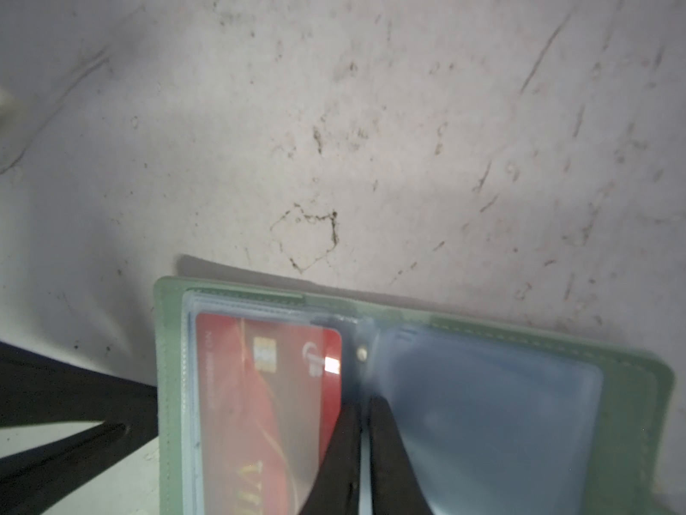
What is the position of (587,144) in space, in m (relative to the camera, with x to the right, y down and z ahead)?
(0.065, -0.028, 0.072)

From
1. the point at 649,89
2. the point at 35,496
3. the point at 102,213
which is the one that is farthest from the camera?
the point at 102,213

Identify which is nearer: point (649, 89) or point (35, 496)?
point (649, 89)

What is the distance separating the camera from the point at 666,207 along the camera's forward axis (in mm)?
69

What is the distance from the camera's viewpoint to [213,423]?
0.117 metres

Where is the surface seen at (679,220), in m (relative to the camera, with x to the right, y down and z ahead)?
(0.086, -0.009, 0.068)

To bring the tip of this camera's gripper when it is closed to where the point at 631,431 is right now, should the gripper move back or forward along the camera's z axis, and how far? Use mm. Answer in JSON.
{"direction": "back", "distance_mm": 19}

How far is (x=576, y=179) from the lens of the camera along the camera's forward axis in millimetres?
74

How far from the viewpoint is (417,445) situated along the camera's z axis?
0.310ft

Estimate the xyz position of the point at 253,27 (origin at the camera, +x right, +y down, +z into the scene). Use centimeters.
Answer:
(-3.0, -7.2, 9.8)

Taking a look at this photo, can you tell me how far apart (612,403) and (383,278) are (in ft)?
0.238

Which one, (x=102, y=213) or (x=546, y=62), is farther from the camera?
(x=102, y=213)

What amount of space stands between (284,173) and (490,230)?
0.225ft

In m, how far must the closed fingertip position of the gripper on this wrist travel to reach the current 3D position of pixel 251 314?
0.051

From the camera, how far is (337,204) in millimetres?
96

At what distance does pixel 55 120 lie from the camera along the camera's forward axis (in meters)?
0.132

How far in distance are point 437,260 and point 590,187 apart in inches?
1.74

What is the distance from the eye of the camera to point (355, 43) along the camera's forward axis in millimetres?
88

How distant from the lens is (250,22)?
98mm

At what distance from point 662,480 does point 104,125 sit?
0.221 meters

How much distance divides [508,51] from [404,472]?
10.3 cm

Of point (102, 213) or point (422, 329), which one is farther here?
point (102, 213)

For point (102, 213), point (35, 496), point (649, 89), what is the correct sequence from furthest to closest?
1. point (102, 213)
2. point (35, 496)
3. point (649, 89)

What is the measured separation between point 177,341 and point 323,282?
0.066 m

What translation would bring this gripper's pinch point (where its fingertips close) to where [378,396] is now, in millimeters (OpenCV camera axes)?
(5, -6, 1)

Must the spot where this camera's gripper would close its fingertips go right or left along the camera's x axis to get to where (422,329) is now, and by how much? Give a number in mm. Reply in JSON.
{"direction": "right", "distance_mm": 19}

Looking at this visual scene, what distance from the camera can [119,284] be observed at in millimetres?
132
